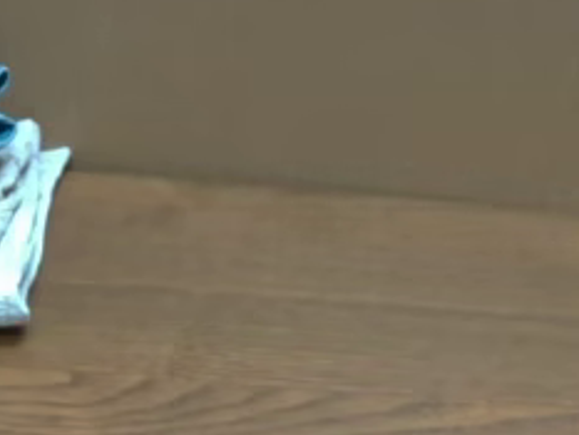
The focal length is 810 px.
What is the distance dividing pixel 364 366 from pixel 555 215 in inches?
10.90

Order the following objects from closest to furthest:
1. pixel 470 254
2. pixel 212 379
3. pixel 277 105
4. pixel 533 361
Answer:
pixel 212 379 → pixel 533 361 → pixel 470 254 → pixel 277 105

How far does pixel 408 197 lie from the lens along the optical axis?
2.079 ft

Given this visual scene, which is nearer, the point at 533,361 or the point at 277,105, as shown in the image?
the point at 533,361

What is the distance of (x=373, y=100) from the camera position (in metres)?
0.602

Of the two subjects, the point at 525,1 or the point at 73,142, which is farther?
the point at 73,142

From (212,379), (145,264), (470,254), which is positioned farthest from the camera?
(470,254)

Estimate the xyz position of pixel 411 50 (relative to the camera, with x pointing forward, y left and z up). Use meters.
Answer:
(0.584, -0.085, 0.116)

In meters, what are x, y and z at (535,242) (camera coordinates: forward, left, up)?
(0.580, -0.174, -0.019)

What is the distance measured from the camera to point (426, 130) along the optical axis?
24.07 inches

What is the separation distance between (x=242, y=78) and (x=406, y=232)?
0.531 ft

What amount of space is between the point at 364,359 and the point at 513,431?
0.279 feet

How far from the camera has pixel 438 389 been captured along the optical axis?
0.410m

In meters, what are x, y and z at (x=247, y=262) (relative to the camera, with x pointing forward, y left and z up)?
(0.512, 0.027, -0.029)

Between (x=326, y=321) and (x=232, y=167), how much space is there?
204mm

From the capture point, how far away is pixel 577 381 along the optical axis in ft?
1.410

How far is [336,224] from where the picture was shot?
1.886 feet

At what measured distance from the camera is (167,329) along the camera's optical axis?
43.5 centimetres

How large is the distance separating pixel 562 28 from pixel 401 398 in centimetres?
31.1

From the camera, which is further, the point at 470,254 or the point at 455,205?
the point at 455,205

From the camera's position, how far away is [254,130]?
0.612 metres

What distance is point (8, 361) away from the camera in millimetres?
394

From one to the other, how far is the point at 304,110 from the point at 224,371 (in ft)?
0.845
